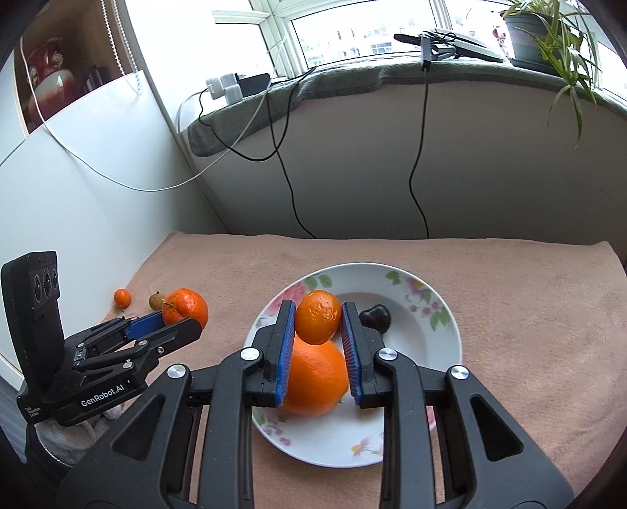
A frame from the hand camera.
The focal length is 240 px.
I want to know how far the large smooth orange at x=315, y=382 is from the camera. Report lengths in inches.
~5.3 in
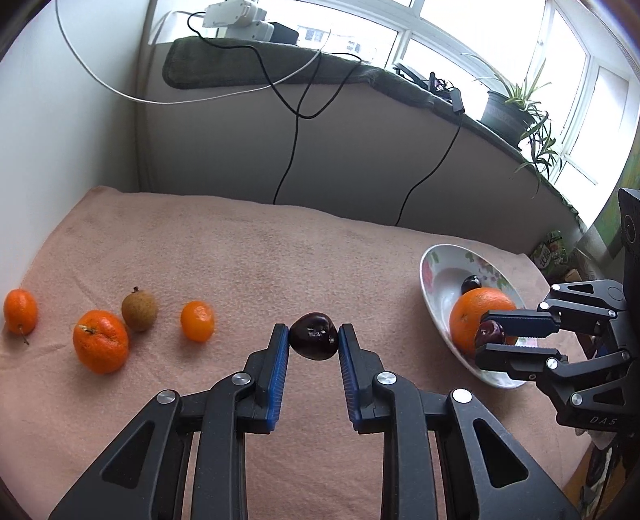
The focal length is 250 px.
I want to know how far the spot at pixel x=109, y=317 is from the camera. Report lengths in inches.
~4.4 in
